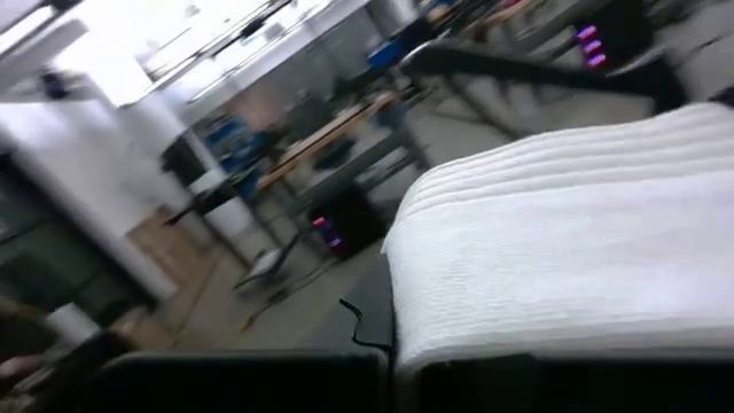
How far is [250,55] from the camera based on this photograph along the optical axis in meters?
4.20

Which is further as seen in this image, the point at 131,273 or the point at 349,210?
the point at 131,273

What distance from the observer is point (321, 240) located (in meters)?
3.01

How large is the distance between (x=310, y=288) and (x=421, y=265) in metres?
3.04

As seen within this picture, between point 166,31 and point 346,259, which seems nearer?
point 346,259

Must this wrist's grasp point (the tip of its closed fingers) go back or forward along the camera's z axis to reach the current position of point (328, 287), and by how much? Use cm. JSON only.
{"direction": "forward", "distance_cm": 276.3}

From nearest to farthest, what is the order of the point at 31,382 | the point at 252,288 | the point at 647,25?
the point at 31,382 → the point at 647,25 → the point at 252,288

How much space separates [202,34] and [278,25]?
32.64 inches

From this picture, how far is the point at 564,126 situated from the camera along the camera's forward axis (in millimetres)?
2653

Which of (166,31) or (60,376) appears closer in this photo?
(60,376)

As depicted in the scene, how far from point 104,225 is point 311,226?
2492 mm

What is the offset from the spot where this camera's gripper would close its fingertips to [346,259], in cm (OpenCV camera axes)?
(-19.7, 39.6, 295.9)

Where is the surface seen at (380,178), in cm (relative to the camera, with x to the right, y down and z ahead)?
(9.1, -26.7, 320.1)

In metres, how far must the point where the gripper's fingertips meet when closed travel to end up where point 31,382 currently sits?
2.46

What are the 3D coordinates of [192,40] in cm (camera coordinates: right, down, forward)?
(-195.3, -185.7, 405.0)

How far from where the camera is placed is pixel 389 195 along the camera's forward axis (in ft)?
10.39

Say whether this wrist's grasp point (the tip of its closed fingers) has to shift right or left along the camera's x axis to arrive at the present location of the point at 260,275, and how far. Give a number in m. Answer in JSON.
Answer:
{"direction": "left", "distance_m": 1.016}

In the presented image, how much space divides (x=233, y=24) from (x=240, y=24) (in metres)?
0.07

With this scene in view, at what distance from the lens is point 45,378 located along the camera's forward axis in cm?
180.3

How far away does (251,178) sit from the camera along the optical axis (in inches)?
133.77

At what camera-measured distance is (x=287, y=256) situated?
3.71 metres

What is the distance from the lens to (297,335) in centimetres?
257.2

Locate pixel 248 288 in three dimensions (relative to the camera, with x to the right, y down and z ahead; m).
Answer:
(-1.213, 0.790, 3.708)

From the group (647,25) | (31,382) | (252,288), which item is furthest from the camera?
(252,288)

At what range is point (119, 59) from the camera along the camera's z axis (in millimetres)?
3955

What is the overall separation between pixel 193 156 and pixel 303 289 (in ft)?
5.13

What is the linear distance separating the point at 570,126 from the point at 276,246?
107.46 inches
